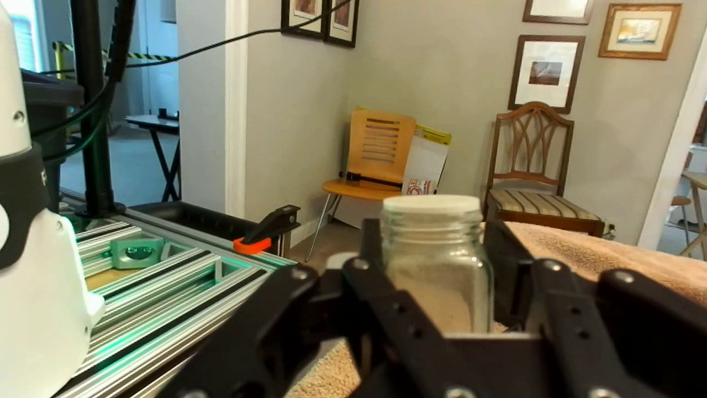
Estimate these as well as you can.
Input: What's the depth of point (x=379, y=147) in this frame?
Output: 8 ft.
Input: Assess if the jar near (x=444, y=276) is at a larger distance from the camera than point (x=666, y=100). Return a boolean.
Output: False
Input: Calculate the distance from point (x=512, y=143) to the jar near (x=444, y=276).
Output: 7 ft.
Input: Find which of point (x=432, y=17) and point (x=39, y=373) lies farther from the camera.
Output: Point (x=432, y=17).
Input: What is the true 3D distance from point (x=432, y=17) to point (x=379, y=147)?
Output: 3 ft.
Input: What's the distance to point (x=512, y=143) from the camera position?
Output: 7 ft.
